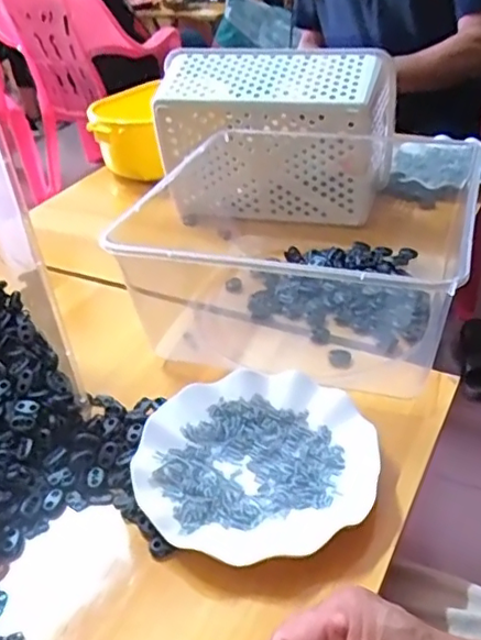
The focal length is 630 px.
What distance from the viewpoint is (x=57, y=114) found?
6.690 feet

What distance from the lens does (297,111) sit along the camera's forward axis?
2.392 ft

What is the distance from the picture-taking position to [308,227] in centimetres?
83.8

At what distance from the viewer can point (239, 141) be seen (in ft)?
2.555

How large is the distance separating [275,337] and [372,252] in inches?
6.73

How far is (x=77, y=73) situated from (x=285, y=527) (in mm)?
1767

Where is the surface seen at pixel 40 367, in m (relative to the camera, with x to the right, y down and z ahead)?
(-0.172, 0.041, 0.550)

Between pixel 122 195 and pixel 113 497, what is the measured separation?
1.998 feet

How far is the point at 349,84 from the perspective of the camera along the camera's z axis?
0.731m

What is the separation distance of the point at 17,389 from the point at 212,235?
0.370 m

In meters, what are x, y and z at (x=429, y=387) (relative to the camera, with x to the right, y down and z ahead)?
(0.171, 0.061, 0.565)

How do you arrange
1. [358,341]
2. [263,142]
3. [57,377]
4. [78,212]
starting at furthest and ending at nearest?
[78,212] > [263,142] > [358,341] > [57,377]

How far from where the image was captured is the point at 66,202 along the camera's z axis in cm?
95.2

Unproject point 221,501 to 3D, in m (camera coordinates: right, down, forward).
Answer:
(-0.014, 0.134, 0.469)

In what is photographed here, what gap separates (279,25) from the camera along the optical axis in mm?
1679

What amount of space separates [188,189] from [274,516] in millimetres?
507

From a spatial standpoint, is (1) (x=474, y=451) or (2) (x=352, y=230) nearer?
(2) (x=352, y=230)

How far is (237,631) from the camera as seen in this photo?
40.0 cm

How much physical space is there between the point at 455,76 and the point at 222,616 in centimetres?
121.5

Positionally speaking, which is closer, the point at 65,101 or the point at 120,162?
the point at 120,162

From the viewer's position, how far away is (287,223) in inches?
33.28

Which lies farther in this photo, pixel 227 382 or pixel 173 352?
pixel 173 352

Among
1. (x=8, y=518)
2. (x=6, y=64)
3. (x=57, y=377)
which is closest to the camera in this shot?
(x=8, y=518)
